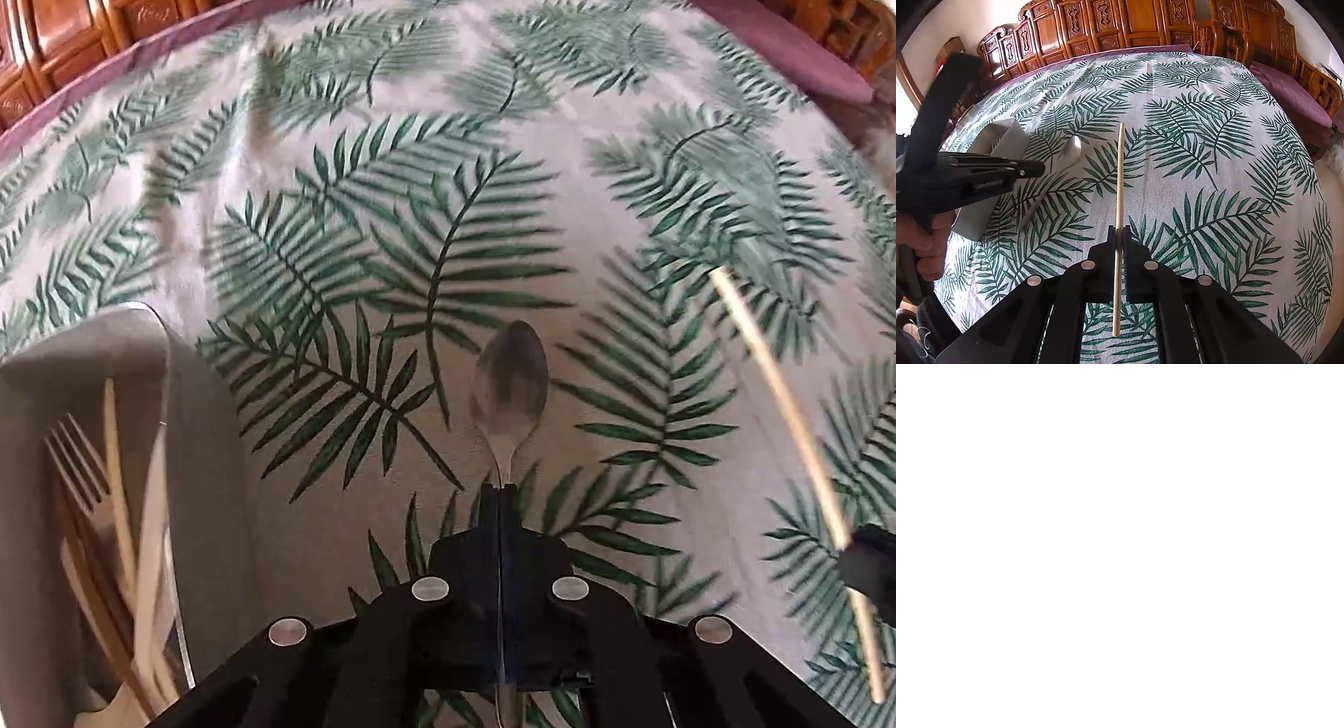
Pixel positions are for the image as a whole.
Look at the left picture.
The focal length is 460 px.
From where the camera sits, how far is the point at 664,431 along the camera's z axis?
0.156 m

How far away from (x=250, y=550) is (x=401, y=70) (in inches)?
11.61

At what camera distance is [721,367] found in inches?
6.55

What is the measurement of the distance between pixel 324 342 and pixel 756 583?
7.63 inches

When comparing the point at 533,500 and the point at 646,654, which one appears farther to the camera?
the point at 533,500

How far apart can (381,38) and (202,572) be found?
0.367 meters

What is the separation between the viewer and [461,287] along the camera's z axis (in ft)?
0.609

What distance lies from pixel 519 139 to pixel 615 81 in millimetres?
111

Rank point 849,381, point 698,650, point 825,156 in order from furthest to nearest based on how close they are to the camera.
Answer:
point 825,156, point 849,381, point 698,650

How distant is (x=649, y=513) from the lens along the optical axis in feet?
0.472

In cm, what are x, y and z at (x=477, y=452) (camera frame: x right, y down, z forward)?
(1.0, 3.1, 15.7)

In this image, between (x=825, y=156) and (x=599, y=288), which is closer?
(x=599, y=288)

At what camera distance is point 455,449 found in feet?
0.516

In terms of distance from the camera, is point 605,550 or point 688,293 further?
point 688,293

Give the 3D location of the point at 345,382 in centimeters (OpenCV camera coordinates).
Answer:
(-3.9, 0.7, 16.9)

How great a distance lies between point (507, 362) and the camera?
161mm

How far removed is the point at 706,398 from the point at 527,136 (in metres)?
0.167

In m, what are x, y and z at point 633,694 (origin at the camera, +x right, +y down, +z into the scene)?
(0.025, 0.046, 0.048)

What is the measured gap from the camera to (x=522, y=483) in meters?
0.151

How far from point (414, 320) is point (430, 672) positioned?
133mm

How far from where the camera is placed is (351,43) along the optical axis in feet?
0.959

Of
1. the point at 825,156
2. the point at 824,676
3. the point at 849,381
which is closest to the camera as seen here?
the point at 824,676

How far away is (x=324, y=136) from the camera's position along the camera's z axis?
236 mm
